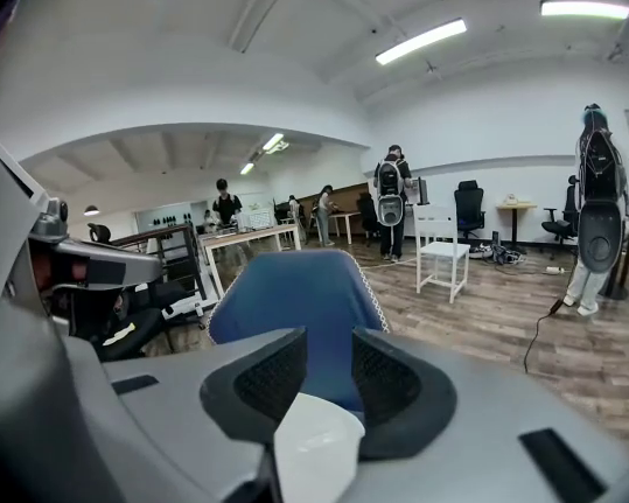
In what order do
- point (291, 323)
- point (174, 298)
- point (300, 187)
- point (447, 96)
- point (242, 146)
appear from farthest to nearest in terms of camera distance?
point (300, 187) > point (242, 146) > point (447, 96) > point (174, 298) > point (291, 323)

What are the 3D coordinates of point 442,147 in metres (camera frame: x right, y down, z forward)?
(2.127, -1.739, 2.221)

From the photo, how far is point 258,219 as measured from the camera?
6.987 feet

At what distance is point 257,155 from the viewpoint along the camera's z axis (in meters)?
4.399

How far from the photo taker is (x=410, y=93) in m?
2.221

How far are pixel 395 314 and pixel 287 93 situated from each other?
2.982 meters

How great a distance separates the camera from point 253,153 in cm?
446.4

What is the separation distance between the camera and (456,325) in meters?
0.949

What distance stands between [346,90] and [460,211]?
3.032 m

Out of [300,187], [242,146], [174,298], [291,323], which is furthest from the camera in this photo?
[300,187]

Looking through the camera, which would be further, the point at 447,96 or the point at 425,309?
the point at 447,96

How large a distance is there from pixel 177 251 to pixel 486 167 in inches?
174.32

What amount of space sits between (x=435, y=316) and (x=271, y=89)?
3.135 meters

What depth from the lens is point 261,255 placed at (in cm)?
42.5

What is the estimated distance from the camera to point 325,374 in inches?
13.51

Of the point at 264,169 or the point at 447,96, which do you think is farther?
the point at 264,169

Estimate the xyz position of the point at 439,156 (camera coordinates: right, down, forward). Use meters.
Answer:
(2.105, -1.607, 2.328)

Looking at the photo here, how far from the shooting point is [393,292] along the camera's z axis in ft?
5.194

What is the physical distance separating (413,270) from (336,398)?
1993 millimetres

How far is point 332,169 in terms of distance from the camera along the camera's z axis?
435.0 centimetres

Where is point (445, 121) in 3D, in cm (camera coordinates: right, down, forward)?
(211.9, -213.7, 201.5)

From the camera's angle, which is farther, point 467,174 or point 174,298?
point 467,174

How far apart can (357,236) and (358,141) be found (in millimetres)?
2319
